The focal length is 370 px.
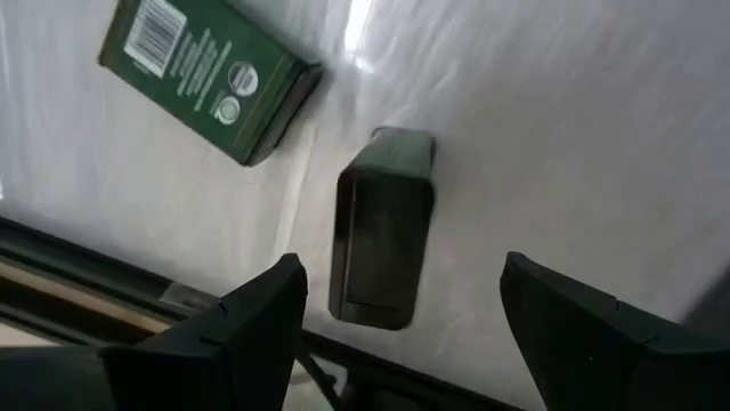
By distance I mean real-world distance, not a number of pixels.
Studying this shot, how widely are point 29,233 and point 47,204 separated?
1.04 inches

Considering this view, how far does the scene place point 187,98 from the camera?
0.571ft

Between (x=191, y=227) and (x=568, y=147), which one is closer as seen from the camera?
(x=568, y=147)

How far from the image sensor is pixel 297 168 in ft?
0.716

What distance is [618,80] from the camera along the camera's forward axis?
0.584ft

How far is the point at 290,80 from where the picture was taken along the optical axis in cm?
16.6

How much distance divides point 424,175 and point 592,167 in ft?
0.420

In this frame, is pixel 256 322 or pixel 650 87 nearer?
pixel 256 322

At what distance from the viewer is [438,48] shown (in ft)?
0.605

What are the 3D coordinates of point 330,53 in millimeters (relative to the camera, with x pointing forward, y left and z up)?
(193, 20, 82)

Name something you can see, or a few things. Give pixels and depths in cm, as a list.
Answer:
- dark green carton (207, 73): 16.8 cm
- black tin (382, 230): 12.1 cm

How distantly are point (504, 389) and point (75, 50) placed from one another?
34.5 centimetres

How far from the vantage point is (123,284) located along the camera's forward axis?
9.72 inches

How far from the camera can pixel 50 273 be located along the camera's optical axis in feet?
0.836

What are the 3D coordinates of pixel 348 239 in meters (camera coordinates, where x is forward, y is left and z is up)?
(0.124, 0.007, -0.010)

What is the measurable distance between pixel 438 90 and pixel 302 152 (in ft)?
0.272

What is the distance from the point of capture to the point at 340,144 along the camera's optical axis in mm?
209

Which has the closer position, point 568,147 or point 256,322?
point 256,322
